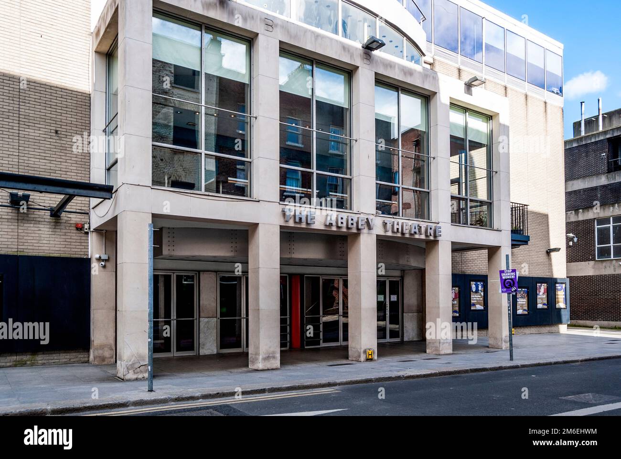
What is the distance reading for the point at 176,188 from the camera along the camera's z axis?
44.3 feet

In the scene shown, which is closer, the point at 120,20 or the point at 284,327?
the point at 120,20

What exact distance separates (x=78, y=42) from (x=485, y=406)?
1411cm

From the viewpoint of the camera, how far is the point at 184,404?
32.4 feet

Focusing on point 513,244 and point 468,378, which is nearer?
point 468,378

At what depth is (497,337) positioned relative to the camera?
2003cm

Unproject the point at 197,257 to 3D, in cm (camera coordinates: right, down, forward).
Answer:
(-314, 77, 1552)

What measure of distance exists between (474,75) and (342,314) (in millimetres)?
13154

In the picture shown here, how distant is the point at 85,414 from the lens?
352 inches

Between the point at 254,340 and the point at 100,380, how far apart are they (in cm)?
389

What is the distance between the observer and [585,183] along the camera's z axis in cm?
3722

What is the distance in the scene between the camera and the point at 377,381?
12.7m

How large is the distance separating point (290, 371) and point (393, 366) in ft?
9.26

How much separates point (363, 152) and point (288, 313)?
6.41 meters

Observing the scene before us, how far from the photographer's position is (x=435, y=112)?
18.9m

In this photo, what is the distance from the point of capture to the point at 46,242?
14.9 meters

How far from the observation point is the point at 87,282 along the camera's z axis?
15.3 m

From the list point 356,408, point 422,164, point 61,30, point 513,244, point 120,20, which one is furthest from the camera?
point 513,244

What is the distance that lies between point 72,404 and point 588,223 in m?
35.1

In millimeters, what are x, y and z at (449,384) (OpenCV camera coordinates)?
(3049, 3384, 12281)

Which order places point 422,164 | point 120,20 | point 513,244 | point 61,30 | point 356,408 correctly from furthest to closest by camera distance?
point 513,244
point 422,164
point 61,30
point 120,20
point 356,408

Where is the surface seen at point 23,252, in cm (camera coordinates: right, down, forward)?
(-747, 59, 1459)

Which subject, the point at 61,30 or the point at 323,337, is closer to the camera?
the point at 61,30
